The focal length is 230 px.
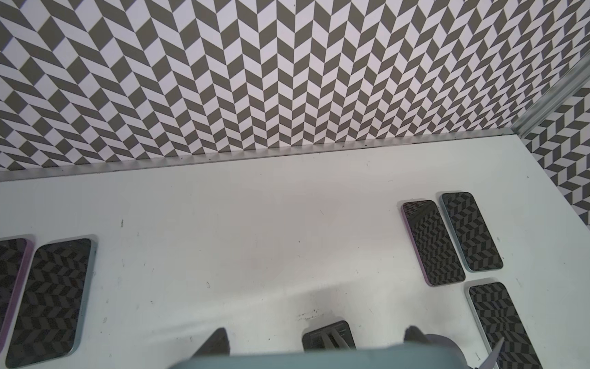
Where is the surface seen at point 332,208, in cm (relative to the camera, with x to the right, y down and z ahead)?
(7.2, 4.4, 42.0)

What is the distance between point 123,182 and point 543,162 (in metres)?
0.949

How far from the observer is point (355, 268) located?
1.194 feet

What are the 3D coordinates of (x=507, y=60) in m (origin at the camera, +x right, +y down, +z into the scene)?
(0.393, -0.214, 0.427)

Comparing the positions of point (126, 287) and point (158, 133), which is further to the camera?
point (158, 133)

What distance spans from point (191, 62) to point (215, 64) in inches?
1.27

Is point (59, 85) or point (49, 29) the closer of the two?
point (49, 29)

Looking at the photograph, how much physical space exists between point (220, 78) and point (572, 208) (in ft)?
2.628

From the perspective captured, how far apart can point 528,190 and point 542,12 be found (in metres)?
0.313

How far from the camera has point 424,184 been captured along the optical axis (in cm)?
46.3

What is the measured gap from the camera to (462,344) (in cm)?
31.2

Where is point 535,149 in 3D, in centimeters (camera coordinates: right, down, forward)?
(62.7, -8.8, 57.6)

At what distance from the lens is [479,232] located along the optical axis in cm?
40.4

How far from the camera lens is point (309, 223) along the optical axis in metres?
0.402

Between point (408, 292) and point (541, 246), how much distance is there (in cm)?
29.9

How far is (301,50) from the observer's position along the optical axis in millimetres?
365

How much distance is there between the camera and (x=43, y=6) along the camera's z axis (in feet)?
0.944

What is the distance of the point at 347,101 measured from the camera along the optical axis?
0.448 metres

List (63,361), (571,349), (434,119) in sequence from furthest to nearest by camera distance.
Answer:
(434,119) > (571,349) > (63,361)

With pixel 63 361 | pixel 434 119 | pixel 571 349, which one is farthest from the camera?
pixel 434 119

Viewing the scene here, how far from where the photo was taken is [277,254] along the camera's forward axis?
1.207 ft

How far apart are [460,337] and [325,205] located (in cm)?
28.2

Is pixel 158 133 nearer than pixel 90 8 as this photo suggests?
No
